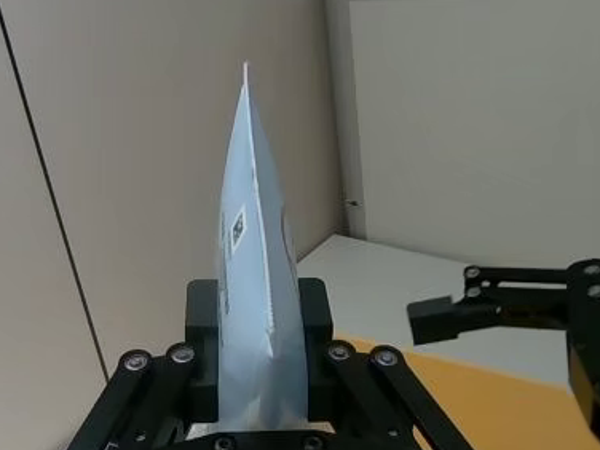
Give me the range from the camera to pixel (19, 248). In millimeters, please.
Somewhere near 509 millimeters.

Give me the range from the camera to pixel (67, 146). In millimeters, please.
Somewhere near 516 millimeters.

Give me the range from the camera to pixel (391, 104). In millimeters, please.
Somewhere near 800 millimeters.

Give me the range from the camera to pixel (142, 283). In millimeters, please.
Somewhere near 647 millimeters.

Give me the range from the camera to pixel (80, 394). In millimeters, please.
Somewhere near 600 millimeters.

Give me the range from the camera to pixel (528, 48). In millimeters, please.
Somewhere near 677 millimeters.

